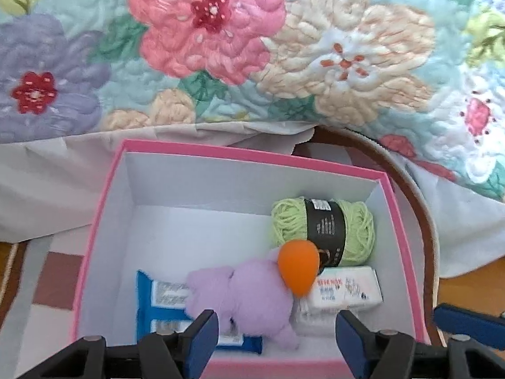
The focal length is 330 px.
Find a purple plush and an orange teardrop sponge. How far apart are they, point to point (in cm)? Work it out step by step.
Purple plush: at (249, 293), depth ≈ 30.6 cm
Orange teardrop sponge: at (298, 259), depth ≈ 30.8 cm
Gap in the image plane ≈ 5.6 cm
Depth gap = 30.8 - 30.6 = 0.2 cm
Total distance = √(gap in the image plane² + depth gap²) = √(5.6² + 0.2²) = 5.6 cm
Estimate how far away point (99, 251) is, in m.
0.255
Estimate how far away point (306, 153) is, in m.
0.432
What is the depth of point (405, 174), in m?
0.352
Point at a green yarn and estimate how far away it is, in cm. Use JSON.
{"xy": [289, 214], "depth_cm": 34.0}
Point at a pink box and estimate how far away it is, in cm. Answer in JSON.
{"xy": [180, 208], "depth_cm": 39.4}
